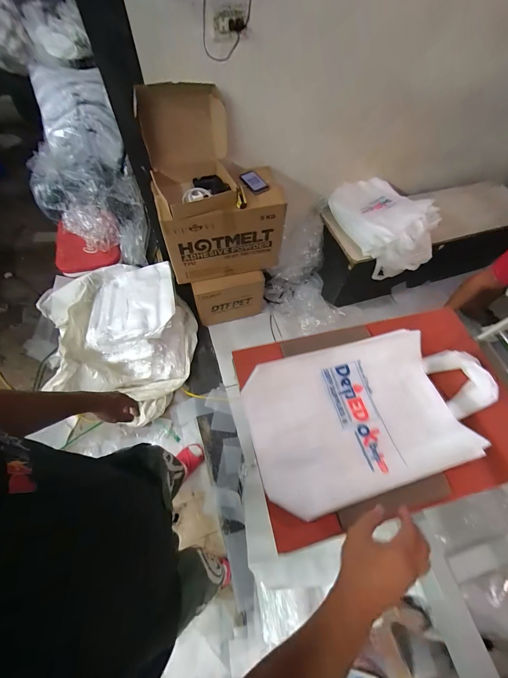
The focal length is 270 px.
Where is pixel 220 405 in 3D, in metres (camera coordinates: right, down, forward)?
(-0.177, 0.348, 1.434)

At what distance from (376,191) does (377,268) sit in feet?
1.378

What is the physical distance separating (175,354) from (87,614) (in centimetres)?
115.2

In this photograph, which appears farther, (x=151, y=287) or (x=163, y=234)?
(x=151, y=287)

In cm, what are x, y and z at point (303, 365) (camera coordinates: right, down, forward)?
(11.1, 6.0, 61.4)

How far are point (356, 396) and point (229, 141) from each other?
3.623 ft

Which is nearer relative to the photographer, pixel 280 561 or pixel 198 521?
pixel 280 561

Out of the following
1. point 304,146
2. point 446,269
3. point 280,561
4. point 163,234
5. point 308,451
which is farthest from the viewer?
point 446,269

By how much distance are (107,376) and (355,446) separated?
117.5cm

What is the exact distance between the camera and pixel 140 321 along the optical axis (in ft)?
4.355

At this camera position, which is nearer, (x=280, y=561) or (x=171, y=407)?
(x=280, y=561)

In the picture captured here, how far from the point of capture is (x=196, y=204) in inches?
40.91

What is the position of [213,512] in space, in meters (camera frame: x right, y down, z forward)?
(-0.185, 0.786, 1.241)

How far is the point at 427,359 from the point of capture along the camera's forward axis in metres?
0.660

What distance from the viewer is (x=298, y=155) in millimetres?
1405

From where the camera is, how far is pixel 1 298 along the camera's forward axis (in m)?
1.632

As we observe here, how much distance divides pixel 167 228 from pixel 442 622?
58.47 inches

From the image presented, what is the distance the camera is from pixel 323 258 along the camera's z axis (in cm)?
156.1

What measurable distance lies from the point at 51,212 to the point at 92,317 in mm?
737

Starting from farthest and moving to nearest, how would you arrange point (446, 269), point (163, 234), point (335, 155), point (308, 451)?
point (446, 269)
point (335, 155)
point (163, 234)
point (308, 451)

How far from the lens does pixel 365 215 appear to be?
1375 millimetres

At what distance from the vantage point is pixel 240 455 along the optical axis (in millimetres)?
1301

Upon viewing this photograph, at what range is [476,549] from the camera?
57.3 cm
